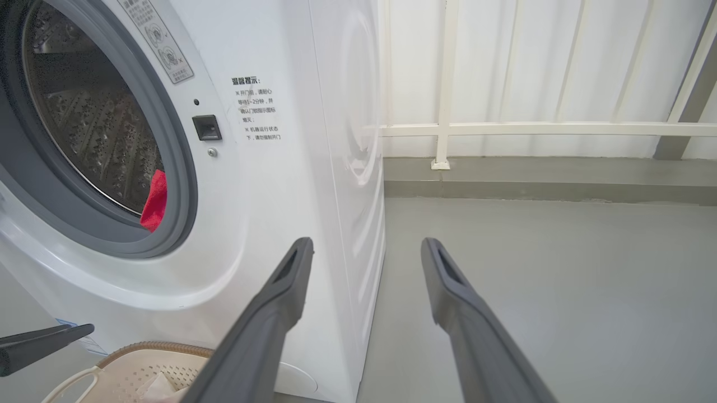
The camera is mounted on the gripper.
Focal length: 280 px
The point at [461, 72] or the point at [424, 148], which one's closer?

the point at [461, 72]

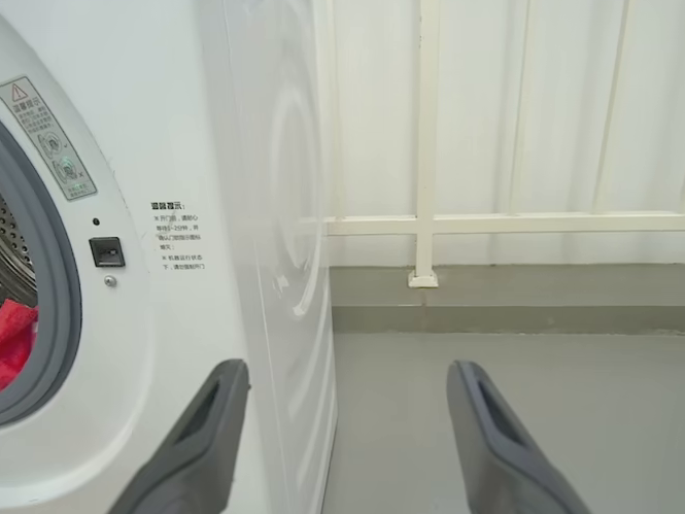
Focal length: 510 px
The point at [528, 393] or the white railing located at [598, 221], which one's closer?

the point at [528, 393]

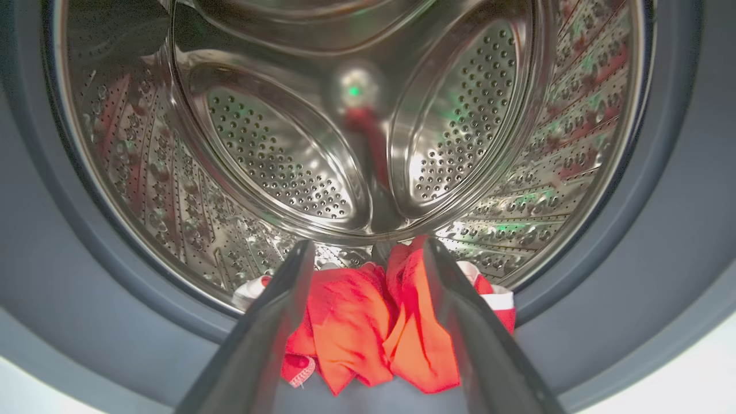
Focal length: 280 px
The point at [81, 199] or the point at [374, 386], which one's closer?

the point at [81, 199]

